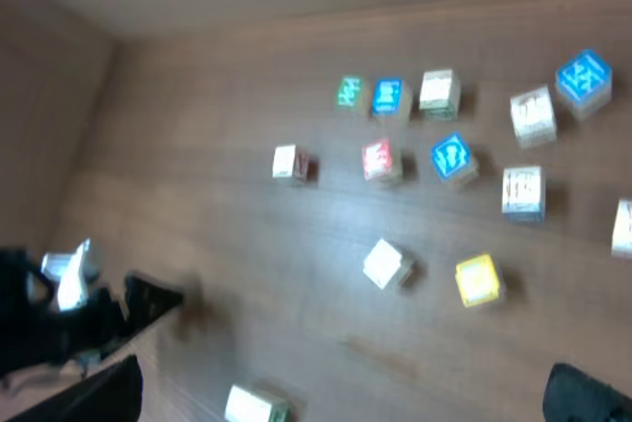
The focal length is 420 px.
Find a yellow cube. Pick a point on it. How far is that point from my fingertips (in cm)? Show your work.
Where the fingertips would meet: at (342, 383), depth ≈ 9.5 cm
Yellow cube: at (477, 281), depth ≈ 34.2 cm
Forward = object depth - fingertip depth = 34.2 - 9.5 = 24.7 cm
Right of the fingertips ≈ 10.9 cm
Down from the fingertips ≈ 0.8 cm
Total distance = √(forward² + right² + down²) = √(24.7² + 10.9² + 0.8²) = 27.0 cm
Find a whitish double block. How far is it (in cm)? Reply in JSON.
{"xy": [259, 412], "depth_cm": 42.7}
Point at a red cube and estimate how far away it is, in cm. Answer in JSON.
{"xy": [380, 158], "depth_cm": 42.2}
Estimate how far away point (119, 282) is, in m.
0.66
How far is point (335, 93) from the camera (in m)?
0.51
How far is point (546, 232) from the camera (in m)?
0.35
